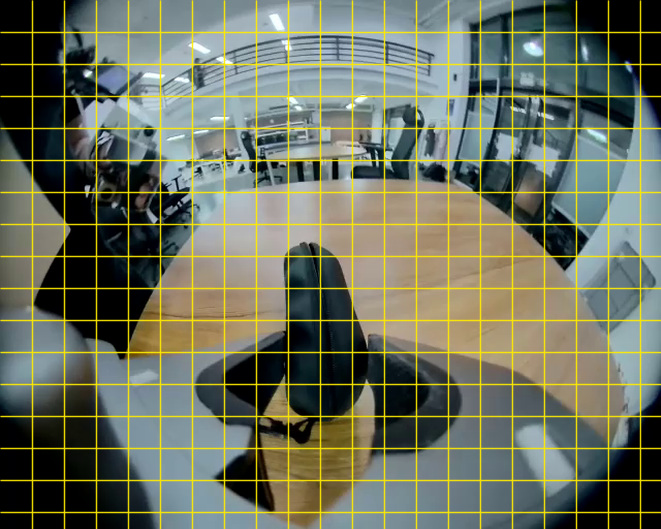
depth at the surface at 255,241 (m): 0.262
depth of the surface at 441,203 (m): 0.363
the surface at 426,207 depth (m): 0.339
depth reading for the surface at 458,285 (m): 0.165
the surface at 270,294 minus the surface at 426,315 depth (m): 0.037
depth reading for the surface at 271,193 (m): 0.433
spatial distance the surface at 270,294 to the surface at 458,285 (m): 0.238
